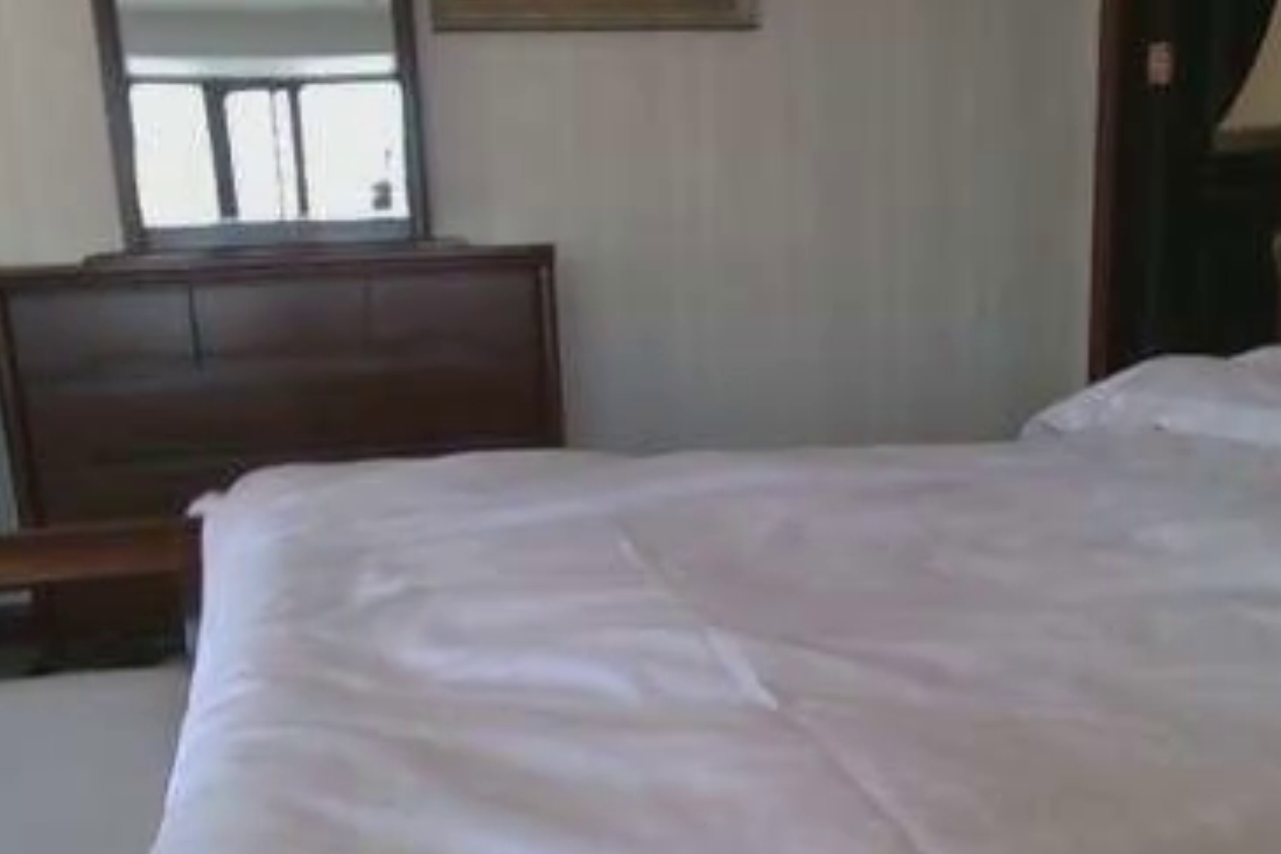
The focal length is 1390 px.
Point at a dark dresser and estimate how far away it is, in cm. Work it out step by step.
Pixel: (159, 379)
Endpoints: (1, 400), (555, 345)
Apparent size = sqrt((555 - 1)**2 + (400 - 345)**2) = 557 px
Real size ~ 113.9 cm
Depth = focal length * real size / apparent size = 1390 * 113.9 / 557 = 284.2 cm
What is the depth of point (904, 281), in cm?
372.8
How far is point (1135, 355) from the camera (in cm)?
377.7
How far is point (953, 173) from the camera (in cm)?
369.4
